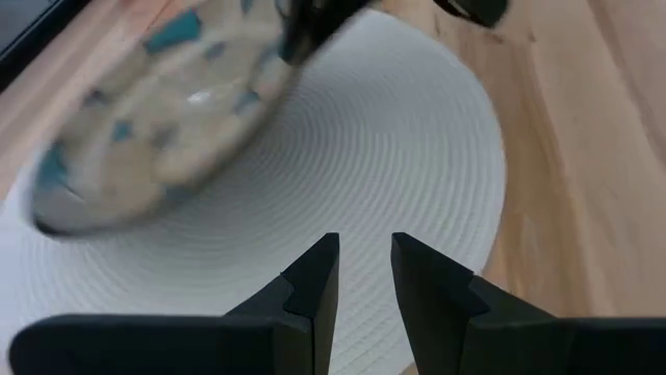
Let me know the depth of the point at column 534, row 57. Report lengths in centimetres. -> Estimated at 24.8 cm.
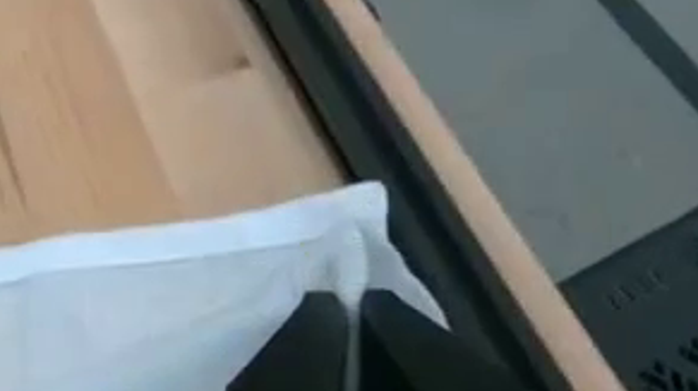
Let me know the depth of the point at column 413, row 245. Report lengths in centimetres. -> Estimated at 23.3 cm.
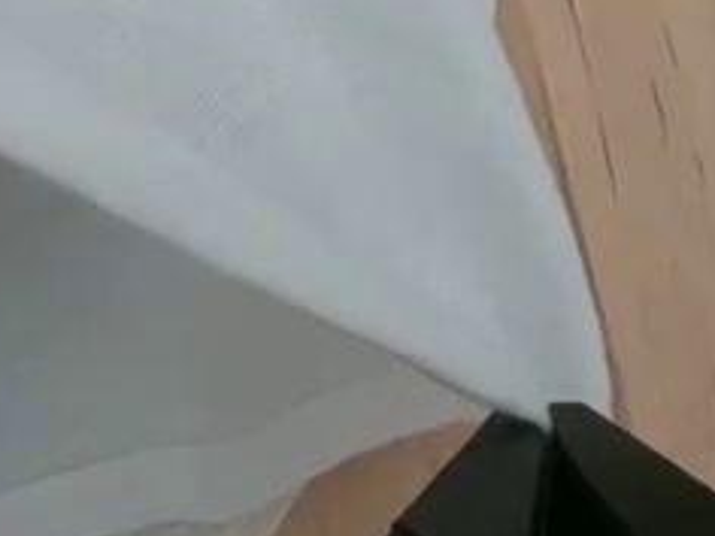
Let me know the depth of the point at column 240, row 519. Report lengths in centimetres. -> Estimated at 15.5 cm.
